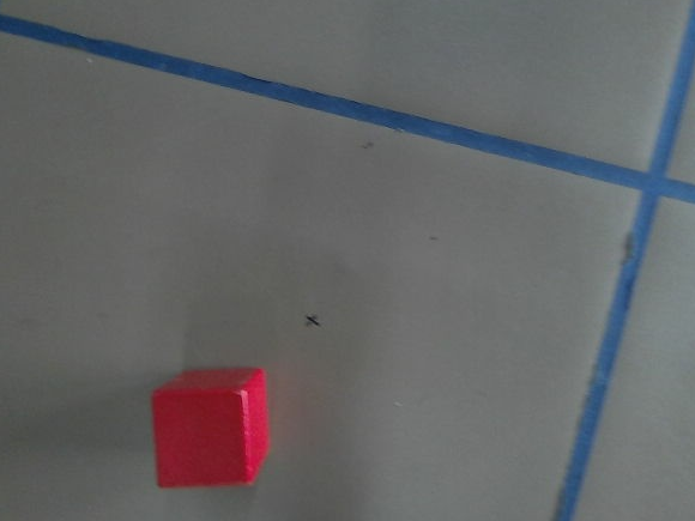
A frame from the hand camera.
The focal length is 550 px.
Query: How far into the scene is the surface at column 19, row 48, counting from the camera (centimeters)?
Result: 32.5 cm
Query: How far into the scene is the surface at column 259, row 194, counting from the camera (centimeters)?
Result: 32.1 cm
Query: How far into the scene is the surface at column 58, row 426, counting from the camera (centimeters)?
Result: 33.0 cm
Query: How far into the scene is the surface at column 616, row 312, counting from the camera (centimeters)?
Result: 31.4 cm
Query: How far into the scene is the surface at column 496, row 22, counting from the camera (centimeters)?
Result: 31.3 cm
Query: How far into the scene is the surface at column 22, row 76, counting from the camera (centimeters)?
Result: 32.5 cm
